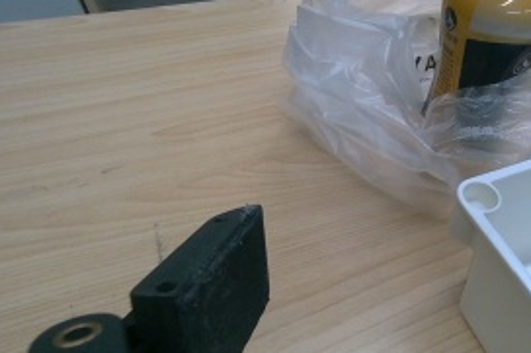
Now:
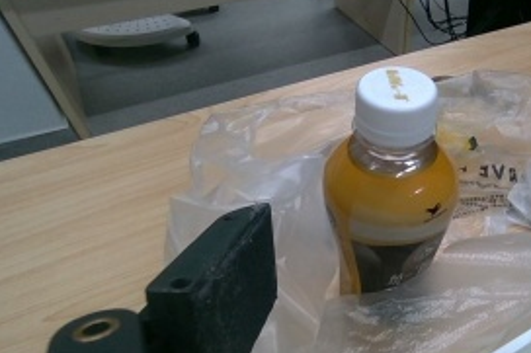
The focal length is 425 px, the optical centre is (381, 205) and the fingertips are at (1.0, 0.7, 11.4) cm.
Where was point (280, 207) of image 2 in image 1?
[389, 33]
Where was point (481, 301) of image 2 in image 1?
out of view
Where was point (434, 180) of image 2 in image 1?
out of view
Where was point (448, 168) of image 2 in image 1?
out of view
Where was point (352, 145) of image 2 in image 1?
out of view
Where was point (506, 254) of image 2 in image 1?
out of view
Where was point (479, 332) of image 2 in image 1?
out of view
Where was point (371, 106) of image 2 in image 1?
out of view
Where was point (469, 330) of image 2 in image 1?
out of view
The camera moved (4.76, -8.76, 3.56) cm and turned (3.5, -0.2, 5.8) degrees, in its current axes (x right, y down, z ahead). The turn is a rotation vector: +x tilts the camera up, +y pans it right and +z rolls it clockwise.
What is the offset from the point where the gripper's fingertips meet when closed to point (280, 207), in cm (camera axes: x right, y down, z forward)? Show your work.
Same point in image 1: (389, 33)
Lens distortion: small
With the camera's turn undone = (389, 33) rotated by (-3.5, 0.2, -5.8) degrees = (375, 62)
Parallax in y = 62 − 207 = -145 px
Pixels from centre = 62 − 205 = -143 px
Depth = (focal length × move down − pixels from centre × move ahead) ÷ parallax = (425 × (-8.76) − (-143) × 3.56) ÷ (-145) = (-3723 − (-509.08)) ÷ (-145) = -3213.92 ÷ (-145) = 22.2 cm
Right of the camera = (x − centre x) × depth ÷ focal length = (280 − 381) × 22.2 ÷ 425 = -5.3 cm
Down from the camera = (y − centre y) × depth ÷ focal length = (207 − 205) × 22.2 ÷ 425 = 0.1 cm
From the fingertips = (right, down, depth) − fingertips = (-5.3, 0.1, 22.2) − (1.0, 0.7, 11.4) = (-6.3, -0.6, 10.8) cm
Between the fingers? no
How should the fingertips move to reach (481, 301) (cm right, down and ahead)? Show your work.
Same point in image 1: out of view, so can't triangulate
Depth by eye ≈ 17.4 cm
Right of the camera = (x − centre x) × depth ÷ focal length = (481 − 381) × 17.4 ÷ 425 = 4.1 cm
Down from the camera = (y − centre y) × depth ÷ focal length = (301 − 205) × 17.4 ÷ 425 = 3.9 cm
From the fingertips = (right, down, depth) − fingertips = (4.1, 3.9, 17.4) − (1.0, 0.7, 11.4) = (3.1, 3.2, 6.0) cm
Between the fingers? no
